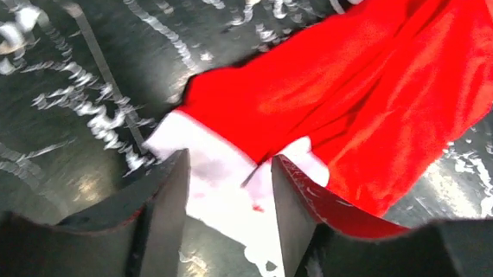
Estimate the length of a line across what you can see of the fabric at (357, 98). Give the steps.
Physical size ≈ 10.1 cm
Edge pixels: (319, 23), (406, 192)
Size in the image = √((406 - 319)² + (192 - 23)²) = 190 px
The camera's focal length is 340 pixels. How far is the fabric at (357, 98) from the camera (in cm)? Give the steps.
Distance = focal length × physical size / size in the image = 340 × 10.1 / 190 = 18.1 cm
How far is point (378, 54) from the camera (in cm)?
17.2
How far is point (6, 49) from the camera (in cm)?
14.8
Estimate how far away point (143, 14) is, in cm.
16.2
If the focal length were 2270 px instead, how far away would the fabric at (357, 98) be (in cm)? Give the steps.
Distance = focal length × physical size / size in the image = 2270 × 10.1 / 190 = 120.7 cm
